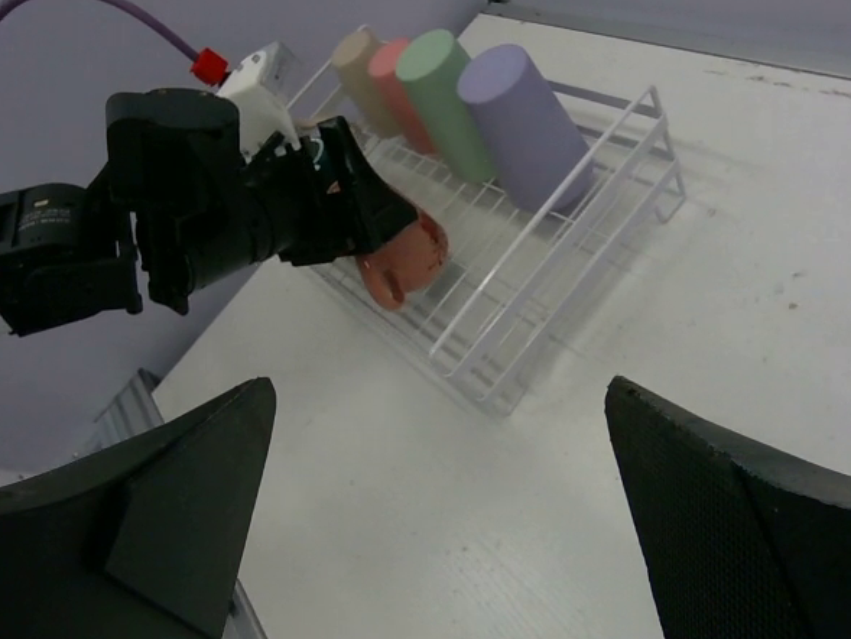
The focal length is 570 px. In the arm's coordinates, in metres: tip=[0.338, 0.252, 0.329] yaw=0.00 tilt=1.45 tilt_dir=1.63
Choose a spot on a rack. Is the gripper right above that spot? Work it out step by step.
Rack: pixel (512, 314)
Going straight down, the gripper lands at: (659, 553)
Error right in the picture ≈ -0.060 m
Error up in the picture ≈ 0.158 m
Picture right, in the arm's axes = (cos(yaw), sin(yaw)) = (cos(0.00), sin(0.00)) = (1.000, 0.000)
Picture up, in the arm's axes = (-sin(yaw), cos(yaw)) = (0.000, 1.000)
Move = error right × picture right + error up × picture up = -0.060 × (1.000, 0.000) + 0.158 × (0.000, 1.000) = (-0.060, 0.158) m
New position = tip + move = (0.338, 0.252) + (-0.060, 0.158) = (0.278, 0.410) m
Distance to move = √((-0.060)² + 0.158²) = 0.169 m
Lined up (within 0.02 m)? 0.169 ≥ 0.02, so no
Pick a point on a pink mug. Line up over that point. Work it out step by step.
Pink mug: pixel (406, 265)
Going straight down, the gripper lands at: (659, 553)
Error right in the picture ≈ -0.151 m
Error up in the picture ≈ 0.233 m
Picture right, in the arm's axes = (cos(yaw), sin(yaw)) = (cos(0.00), sin(0.00)) = (1.000, 0.000)
Picture up, in the arm's axes = (-sin(yaw), cos(yaw)) = (0.000, 1.000)
Move = error right × picture right + error up × picture up = -0.151 × (1.000, 0.000) + 0.233 × (0.000, 1.000) = (-0.151, 0.233) m
New position = tip + move = (0.338, 0.252) + (-0.151, 0.233) = (0.187, 0.485) m
Distance to move = √((-0.151)² + 0.233²) = 0.278 m
Lined up before the move (within 0.02 m)? 0.278 ≥ 0.02, so no
